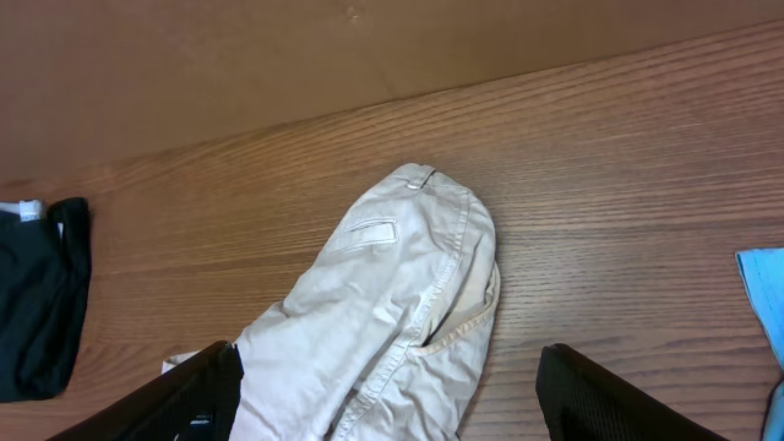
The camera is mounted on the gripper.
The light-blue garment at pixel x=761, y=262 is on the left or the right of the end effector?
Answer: Should be right.
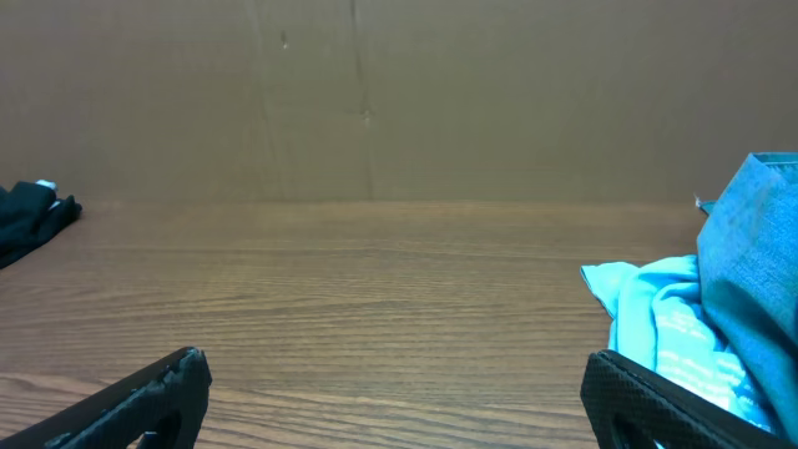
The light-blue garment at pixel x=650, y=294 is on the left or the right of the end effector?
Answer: Should be right.
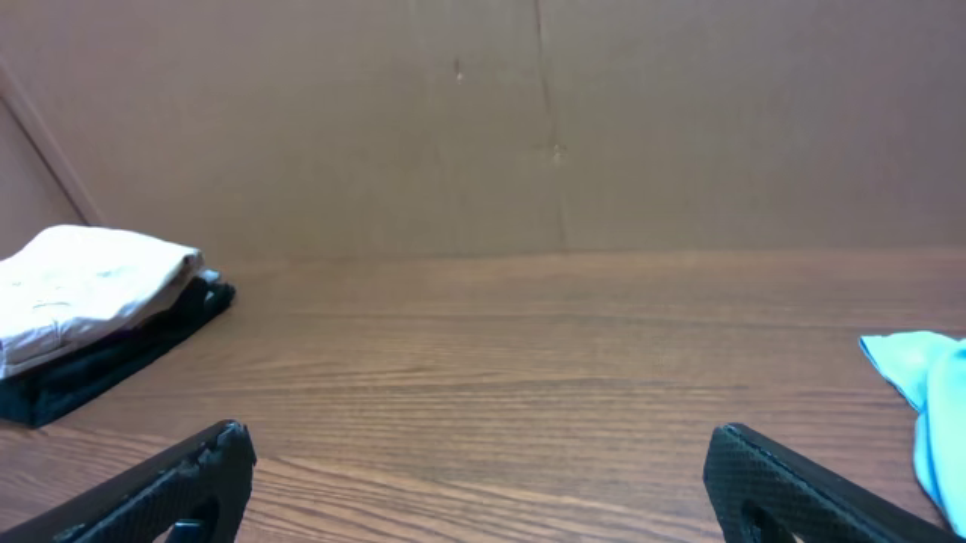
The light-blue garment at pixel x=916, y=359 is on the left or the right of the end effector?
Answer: Should be right.
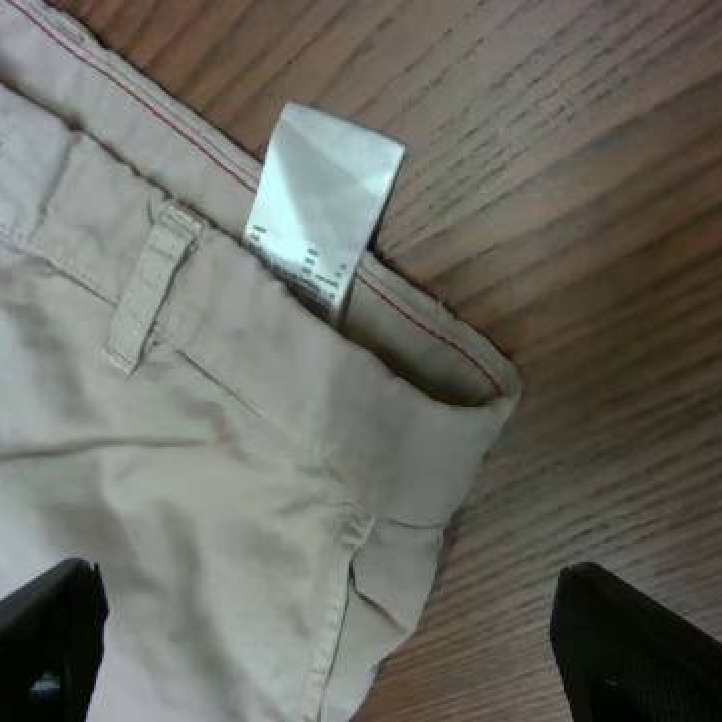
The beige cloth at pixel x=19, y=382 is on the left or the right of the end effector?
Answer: Should be left.
